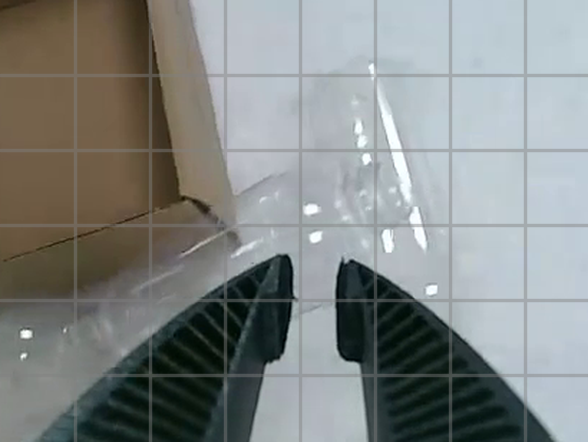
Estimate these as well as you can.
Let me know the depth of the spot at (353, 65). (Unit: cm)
29.5 centimeters.
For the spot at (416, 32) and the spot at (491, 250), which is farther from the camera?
The spot at (416, 32).
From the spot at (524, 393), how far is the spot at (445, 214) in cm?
7.4 centimeters.
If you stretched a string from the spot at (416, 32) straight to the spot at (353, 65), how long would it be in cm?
3.3 centimeters.
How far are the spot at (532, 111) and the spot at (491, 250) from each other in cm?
6.5 centimeters.
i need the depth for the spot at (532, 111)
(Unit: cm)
26.7 centimeters.
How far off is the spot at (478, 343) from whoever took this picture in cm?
23.7 centimeters.
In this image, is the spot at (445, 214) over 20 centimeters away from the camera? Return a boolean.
True
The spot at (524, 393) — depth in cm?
22.6 centimeters.
